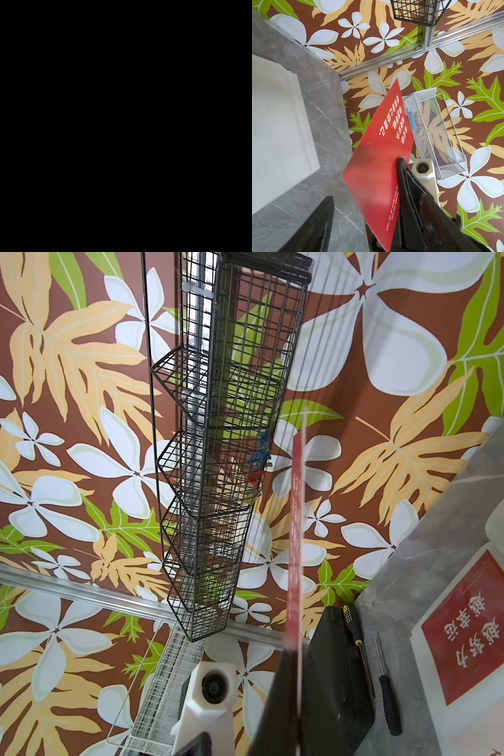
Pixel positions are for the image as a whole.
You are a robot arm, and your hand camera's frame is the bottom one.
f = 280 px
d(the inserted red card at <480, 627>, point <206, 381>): 41.3 cm
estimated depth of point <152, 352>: 39.0 cm
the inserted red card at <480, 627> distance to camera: 26.7 cm
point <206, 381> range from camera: 37.2 cm
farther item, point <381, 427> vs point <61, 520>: point <61, 520>
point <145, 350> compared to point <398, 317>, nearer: point <398, 317>
